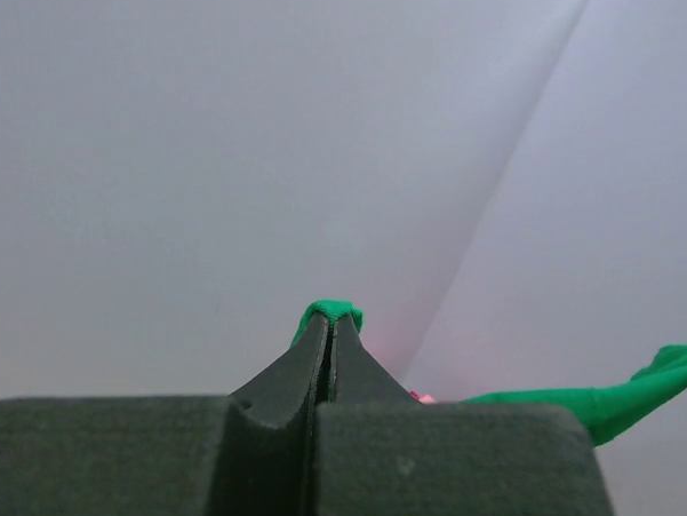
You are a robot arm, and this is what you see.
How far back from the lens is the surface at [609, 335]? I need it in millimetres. 742 millimetres
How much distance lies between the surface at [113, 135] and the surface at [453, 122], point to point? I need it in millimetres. 491 millimetres
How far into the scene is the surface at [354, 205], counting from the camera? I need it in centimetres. 66.7 centimetres
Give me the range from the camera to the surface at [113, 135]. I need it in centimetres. 42.2 centimetres
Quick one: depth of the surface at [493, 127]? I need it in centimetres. 77.4 centimetres
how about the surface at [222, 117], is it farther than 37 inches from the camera no
